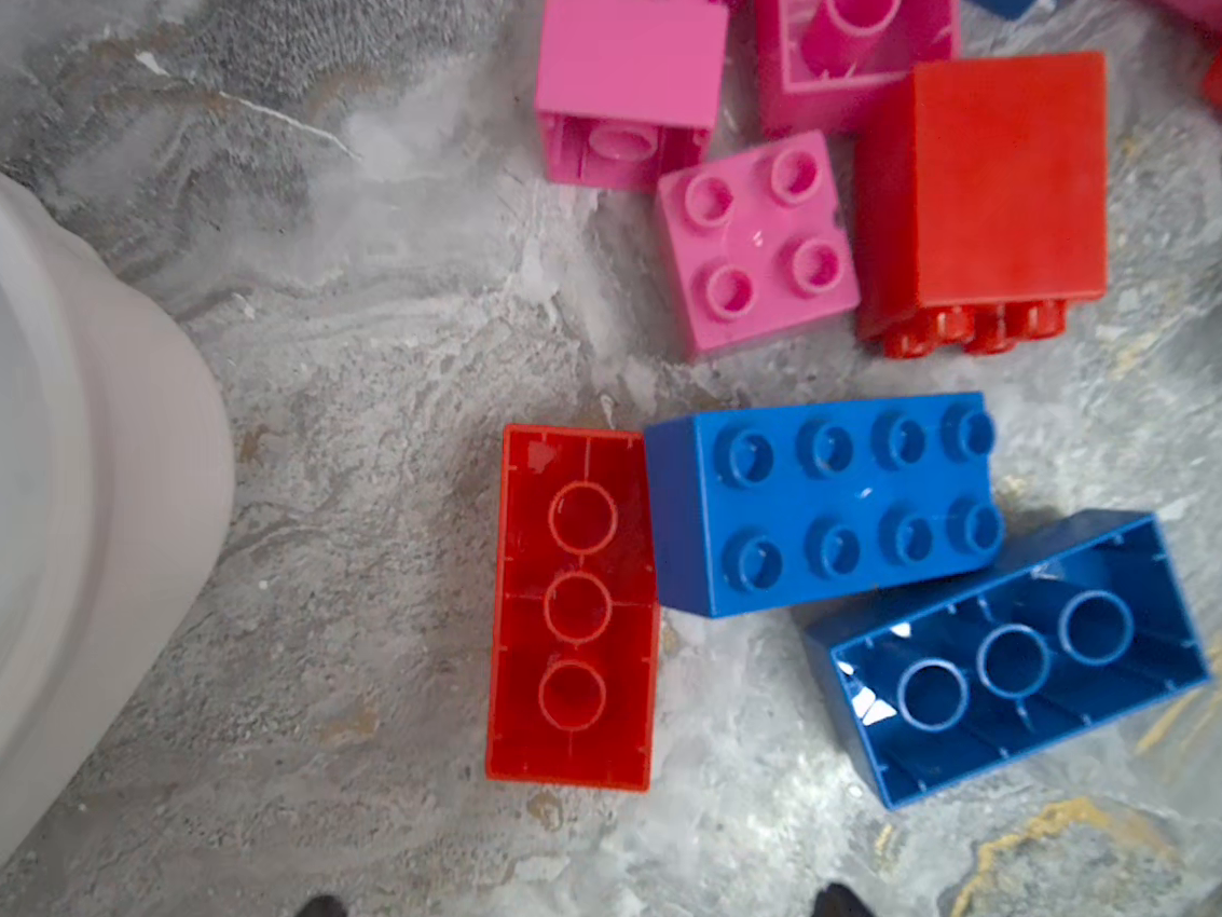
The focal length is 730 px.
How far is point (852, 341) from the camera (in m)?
0.156
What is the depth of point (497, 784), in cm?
16.3
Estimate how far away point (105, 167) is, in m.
0.159
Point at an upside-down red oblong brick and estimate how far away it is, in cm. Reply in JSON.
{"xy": [573, 605], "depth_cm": 14.2}
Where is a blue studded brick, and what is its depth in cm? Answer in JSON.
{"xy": [818, 505], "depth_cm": 12.7}
